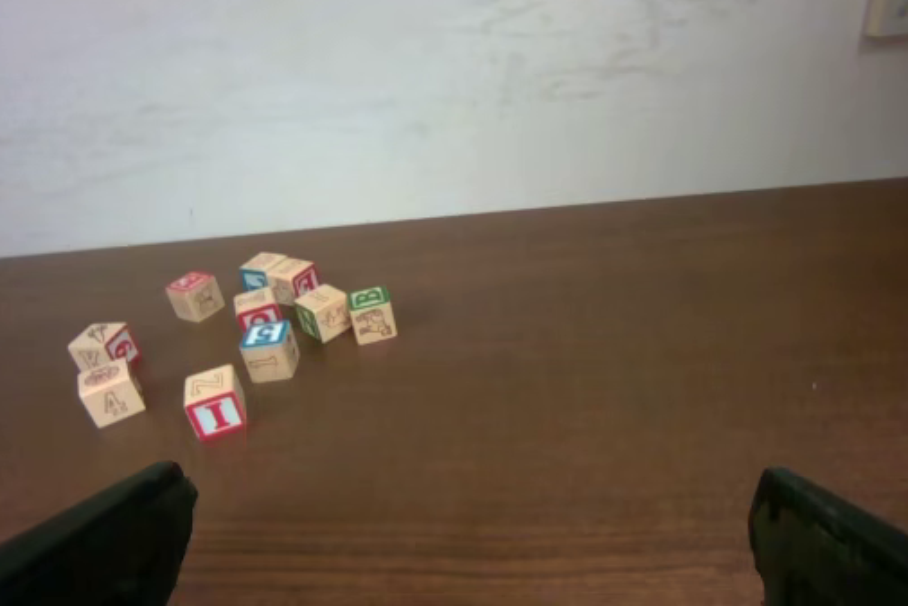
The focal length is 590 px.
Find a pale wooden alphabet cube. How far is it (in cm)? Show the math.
Location: (106, 383)
Opposite edges: (100, 367), (120, 417)
Size in the image = √((120 − 100)² + (417 − 367)²) = 54 px
Physical size ≈ 3.6 cm
Distance from the camera = focal length × physical size ÷ size in the image = 590 × 3.6 ÷ 54 = 39.3 cm
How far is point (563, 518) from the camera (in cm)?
28.8
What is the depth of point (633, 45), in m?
0.54
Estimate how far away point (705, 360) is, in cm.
38.1
